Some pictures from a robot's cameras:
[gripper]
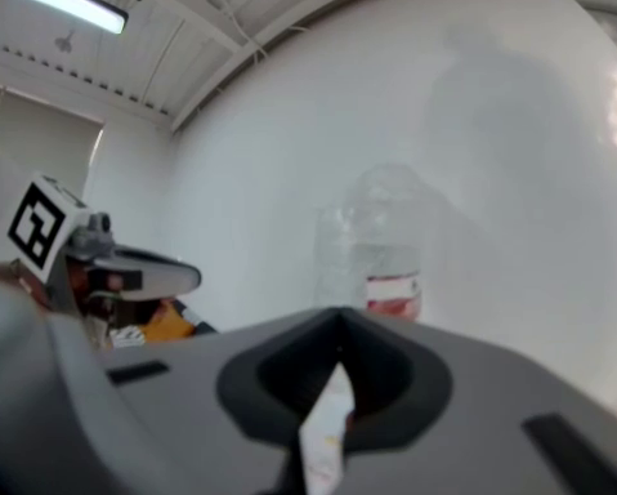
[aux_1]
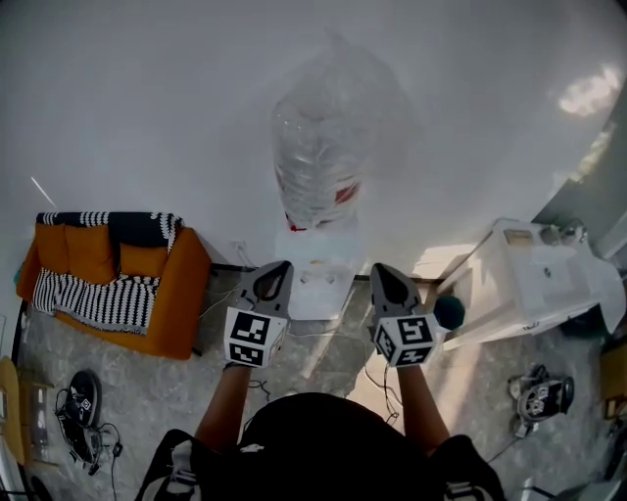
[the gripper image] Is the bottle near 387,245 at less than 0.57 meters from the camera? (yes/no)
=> yes
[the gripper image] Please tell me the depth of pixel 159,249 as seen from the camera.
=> about 2.383 meters
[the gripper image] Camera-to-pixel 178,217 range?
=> about 1.930 meters
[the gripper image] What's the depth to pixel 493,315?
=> about 0.364 meters
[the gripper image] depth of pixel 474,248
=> about 0.400 meters
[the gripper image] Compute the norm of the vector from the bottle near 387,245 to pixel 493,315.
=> about 0.379 meters
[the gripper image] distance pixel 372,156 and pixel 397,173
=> about 0.285 meters
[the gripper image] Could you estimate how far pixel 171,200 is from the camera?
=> about 2.217 meters
